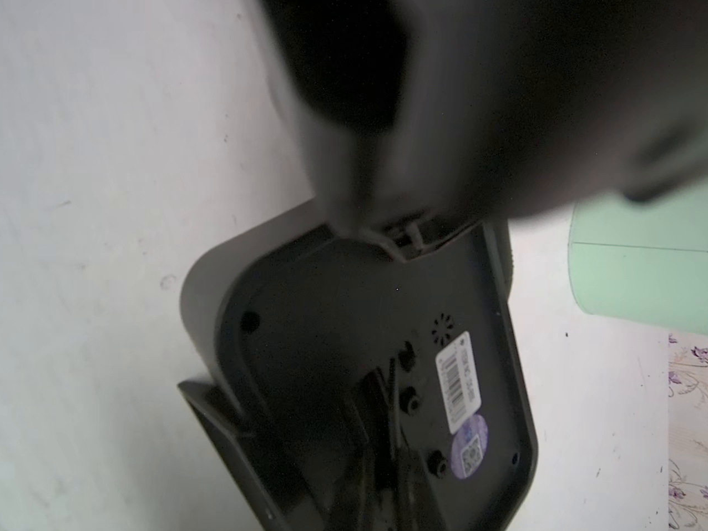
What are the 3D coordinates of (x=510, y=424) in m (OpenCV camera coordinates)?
(0.069, 0.064, 0.160)

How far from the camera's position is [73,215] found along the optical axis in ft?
0.317

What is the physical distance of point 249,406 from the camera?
0.089m

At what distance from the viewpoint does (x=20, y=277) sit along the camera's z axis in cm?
9.3

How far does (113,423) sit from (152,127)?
76 mm

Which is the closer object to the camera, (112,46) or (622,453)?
(112,46)

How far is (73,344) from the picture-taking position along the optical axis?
0.100 meters

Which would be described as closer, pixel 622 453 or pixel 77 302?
pixel 77 302

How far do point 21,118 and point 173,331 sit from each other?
0.194ft

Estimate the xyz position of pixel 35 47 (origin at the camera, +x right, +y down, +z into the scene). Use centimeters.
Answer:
(-7.2, -4.6, 8.9)

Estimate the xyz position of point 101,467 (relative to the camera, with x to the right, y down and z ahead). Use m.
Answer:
(-0.067, 0.050, 0.106)

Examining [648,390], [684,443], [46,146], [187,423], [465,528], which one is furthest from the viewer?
[684,443]

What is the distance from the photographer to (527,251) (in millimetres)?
222

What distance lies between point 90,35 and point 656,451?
0.618m

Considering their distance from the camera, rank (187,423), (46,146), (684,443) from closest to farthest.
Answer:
(46,146), (187,423), (684,443)

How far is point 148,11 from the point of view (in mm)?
100

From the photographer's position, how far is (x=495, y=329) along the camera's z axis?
14.7 centimetres

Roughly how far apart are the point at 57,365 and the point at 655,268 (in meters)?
0.284

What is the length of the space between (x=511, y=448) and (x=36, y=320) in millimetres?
172

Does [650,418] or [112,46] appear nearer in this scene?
[112,46]

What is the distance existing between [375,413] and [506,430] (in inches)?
3.13

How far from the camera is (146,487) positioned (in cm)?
11.3

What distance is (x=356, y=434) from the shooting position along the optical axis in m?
0.109
